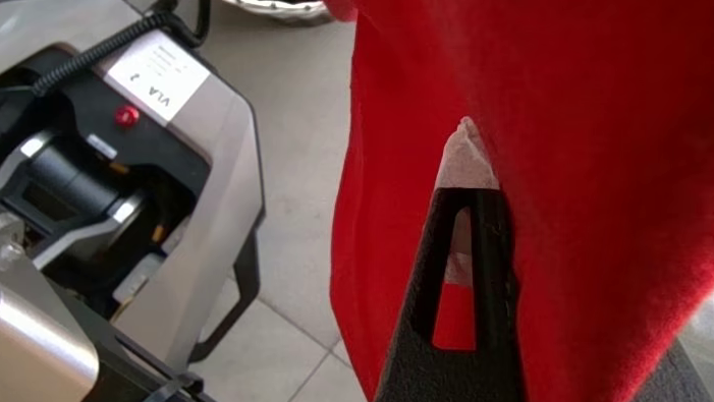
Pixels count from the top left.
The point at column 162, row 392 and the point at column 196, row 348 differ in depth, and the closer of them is the point at column 162, row 392.
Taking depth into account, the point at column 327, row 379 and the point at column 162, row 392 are 981 mm apart.
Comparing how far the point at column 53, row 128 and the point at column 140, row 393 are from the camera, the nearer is the point at column 140, row 393.
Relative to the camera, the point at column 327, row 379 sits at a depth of 1283 mm.
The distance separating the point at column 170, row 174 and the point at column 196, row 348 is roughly 259 mm.
